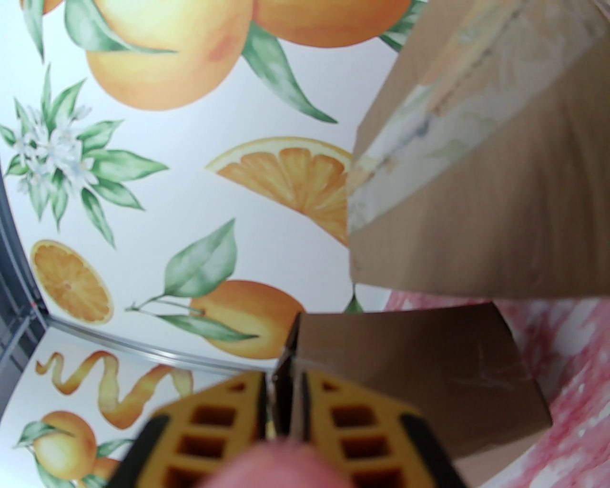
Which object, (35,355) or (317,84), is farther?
(35,355)

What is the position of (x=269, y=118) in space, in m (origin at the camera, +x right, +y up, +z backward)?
(-0.024, 0.163, -0.450)

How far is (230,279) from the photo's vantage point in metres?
0.623

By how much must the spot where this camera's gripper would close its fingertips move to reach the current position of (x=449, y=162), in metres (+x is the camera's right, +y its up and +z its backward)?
(0.052, 0.071, -0.003)

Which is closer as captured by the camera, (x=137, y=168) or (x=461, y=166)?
(x=461, y=166)

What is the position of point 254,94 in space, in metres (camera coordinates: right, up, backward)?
(-0.045, 0.195, -0.431)

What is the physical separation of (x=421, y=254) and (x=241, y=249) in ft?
1.586

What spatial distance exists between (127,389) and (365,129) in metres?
0.830

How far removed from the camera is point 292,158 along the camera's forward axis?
0.482 m

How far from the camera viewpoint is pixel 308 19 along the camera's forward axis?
0.364 metres

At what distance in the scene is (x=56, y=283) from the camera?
693 millimetres

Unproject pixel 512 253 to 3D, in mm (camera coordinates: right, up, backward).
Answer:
(55, -6, -62)

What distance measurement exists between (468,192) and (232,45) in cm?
41.8

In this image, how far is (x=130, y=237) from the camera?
0.586m

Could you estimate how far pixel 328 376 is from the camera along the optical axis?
82 millimetres

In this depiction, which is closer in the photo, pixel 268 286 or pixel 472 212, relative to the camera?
pixel 472 212

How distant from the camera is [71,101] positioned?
0.433 m

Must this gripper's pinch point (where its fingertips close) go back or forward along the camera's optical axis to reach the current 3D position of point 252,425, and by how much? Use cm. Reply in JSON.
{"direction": "back", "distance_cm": 3.1}

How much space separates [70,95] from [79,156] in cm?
12.2

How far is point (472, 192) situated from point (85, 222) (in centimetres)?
69.1

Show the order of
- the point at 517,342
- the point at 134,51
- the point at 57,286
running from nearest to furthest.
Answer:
the point at 517,342 → the point at 134,51 → the point at 57,286

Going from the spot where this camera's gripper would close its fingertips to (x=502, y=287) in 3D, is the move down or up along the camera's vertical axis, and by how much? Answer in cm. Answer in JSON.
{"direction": "up", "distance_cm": 3.4}

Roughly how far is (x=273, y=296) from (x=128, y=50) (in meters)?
0.537

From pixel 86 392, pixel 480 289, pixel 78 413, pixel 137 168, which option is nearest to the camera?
pixel 480 289

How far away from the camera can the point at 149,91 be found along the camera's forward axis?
1.411 ft

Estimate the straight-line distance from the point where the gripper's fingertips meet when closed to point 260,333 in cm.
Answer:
65.2

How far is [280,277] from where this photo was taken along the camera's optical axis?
61.1 cm
